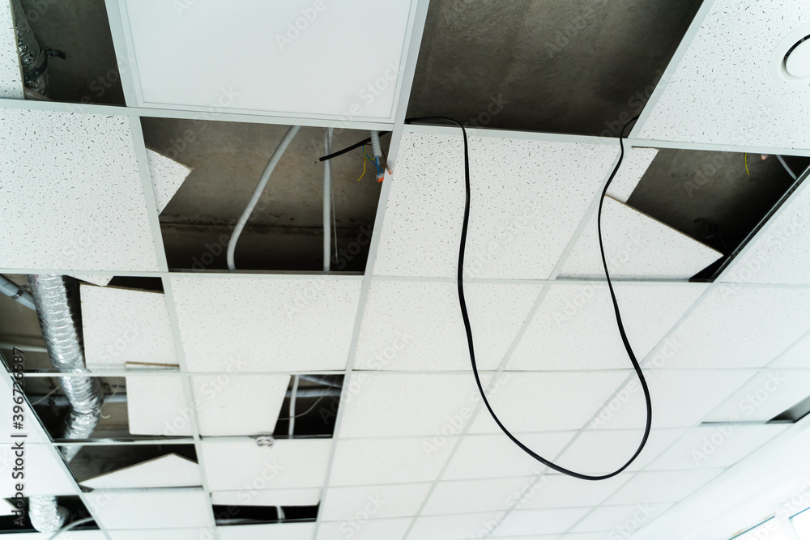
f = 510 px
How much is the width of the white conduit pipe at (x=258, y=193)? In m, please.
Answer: To fit around the white conduit pipe at (x=258, y=193), the fingers should spread 0.026 m.
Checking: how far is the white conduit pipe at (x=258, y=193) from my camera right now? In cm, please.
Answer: The camera is separated from the white conduit pipe at (x=258, y=193) by 169.9 cm.
